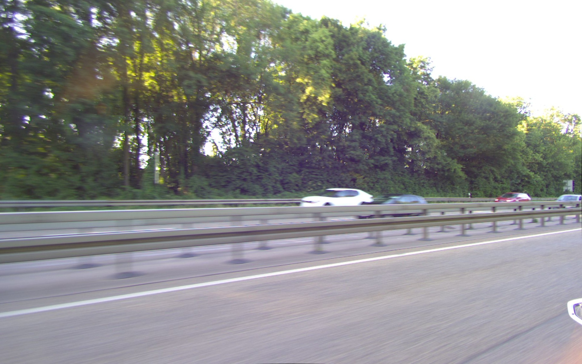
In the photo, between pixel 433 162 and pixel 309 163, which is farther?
pixel 433 162

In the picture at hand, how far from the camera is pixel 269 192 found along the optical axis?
26.9 meters

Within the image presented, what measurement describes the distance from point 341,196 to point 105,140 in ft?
59.2

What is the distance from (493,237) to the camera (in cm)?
884

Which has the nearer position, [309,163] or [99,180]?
[99,180]

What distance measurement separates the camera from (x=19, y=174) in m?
18.0

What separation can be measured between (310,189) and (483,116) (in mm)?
23708

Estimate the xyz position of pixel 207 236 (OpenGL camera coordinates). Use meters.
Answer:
(-1.57, -0.91, -5.47)

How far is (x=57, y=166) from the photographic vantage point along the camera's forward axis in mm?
19012

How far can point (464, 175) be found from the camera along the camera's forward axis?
41966 millimetres

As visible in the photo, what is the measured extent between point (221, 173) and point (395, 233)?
18241 millimetres

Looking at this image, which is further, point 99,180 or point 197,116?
point 197,116

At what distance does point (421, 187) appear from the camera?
115 feet

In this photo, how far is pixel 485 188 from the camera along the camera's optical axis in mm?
41065

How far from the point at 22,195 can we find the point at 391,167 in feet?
105

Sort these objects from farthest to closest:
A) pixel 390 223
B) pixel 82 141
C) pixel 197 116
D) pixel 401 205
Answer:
1. pixel 197 116
2. pixel 82 141
3. pixel 401 205
4. pixel 390 223

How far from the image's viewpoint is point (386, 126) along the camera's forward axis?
30.0 m

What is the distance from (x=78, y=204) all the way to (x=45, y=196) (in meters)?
4.37

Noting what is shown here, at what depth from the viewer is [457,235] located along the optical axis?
931cm

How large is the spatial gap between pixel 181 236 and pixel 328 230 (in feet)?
10.5

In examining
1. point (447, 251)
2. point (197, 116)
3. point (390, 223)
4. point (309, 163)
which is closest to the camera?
point (447, 251)

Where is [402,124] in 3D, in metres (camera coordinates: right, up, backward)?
(11.22, 5.88, -30.58)

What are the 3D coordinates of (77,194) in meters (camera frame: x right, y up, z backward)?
(-14.37, -0.65, -19.90)
